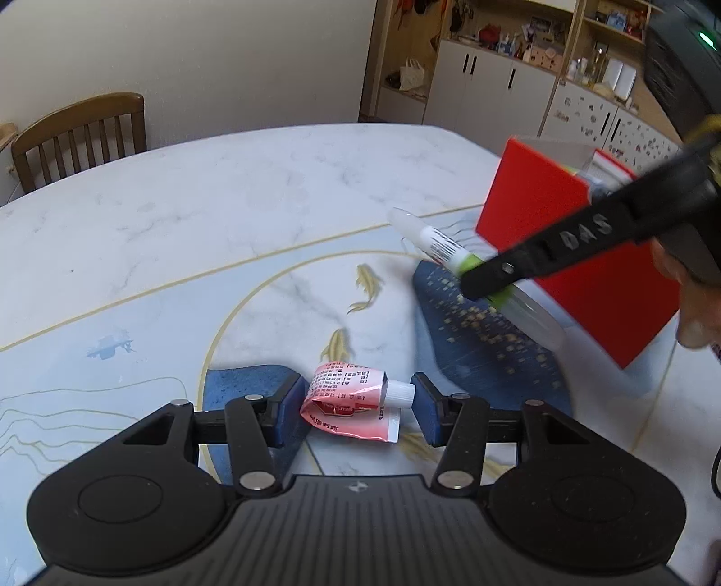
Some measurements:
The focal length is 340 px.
Please report the distance between the lens and the table at column 225, row 217. Measure in millimeters. -> 293 mm
The small crumpled pink tube at column 345, row 397 and the spot at column 323, row 153: which one is nearer to the camera? -> the small crumpled pink tube at column 345, row 397
what is distance of the red box at column 541, row 212 to the camera
Measure in millimeters. -> 258 mm
how far away is the spot at column 622, row 403 from the camera in this shot
Measure in millimeters. -> 201 mm
the depth at the spot at column 77, row 222 (millimeters)? -> 264 mm
depth check: the spot at column 604, row 392 beyond the spot at column 450, row 188? (Y/N) -> N
Can you tell how far the spot at column 323, row 44 is from the camera (millimeters)? -> 967 mm
How much distance separates the camera from the spot at column 583, row 196 (millimeters)? -> 218 mm
